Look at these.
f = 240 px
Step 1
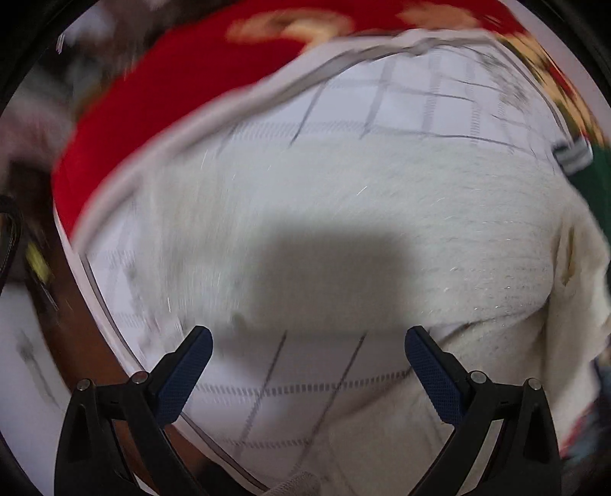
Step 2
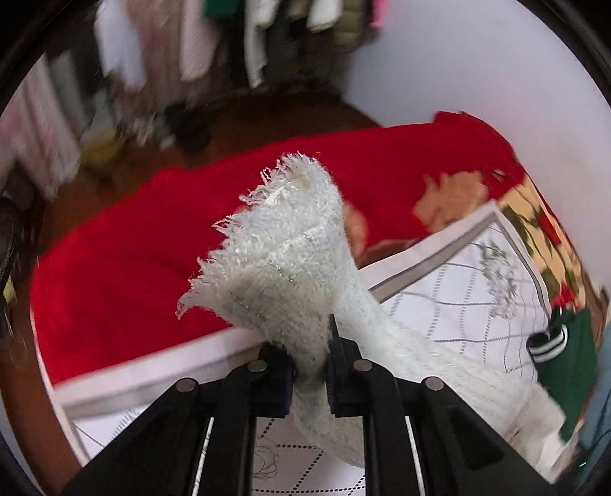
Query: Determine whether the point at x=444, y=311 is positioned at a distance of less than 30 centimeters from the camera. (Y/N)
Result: Y
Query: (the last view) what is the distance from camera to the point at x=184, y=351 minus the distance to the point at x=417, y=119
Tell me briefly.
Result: Approximately -80.8 centimeters.
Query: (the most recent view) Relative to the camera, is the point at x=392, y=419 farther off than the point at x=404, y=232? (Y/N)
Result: N
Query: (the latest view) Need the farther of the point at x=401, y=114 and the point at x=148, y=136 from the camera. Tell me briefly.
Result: The point at x=401, y=114 sits farther back.
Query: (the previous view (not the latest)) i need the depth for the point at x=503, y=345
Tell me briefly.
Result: The point at x=503, y=345 sits about 18.1 centimeters away.
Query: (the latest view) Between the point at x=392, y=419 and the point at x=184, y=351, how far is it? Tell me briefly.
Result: Approximately 15.9 centimeters.
